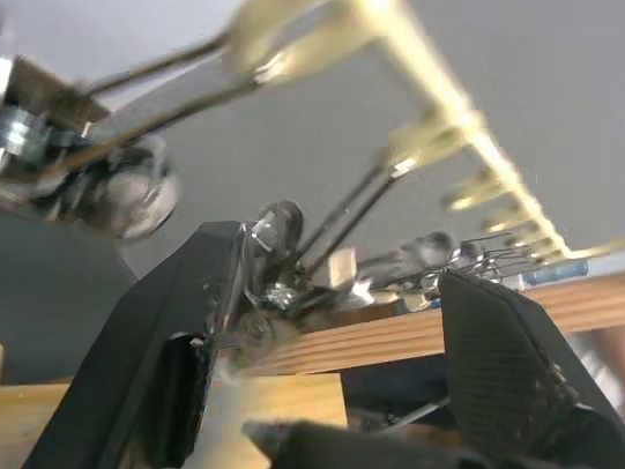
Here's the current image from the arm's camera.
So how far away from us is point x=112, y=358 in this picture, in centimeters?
6.0 cm

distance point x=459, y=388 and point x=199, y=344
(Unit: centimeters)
5.7 cm

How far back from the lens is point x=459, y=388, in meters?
0.093 m

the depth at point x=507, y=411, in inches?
2.9 in

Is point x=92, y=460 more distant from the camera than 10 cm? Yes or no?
no

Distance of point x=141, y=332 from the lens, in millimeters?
63 mm

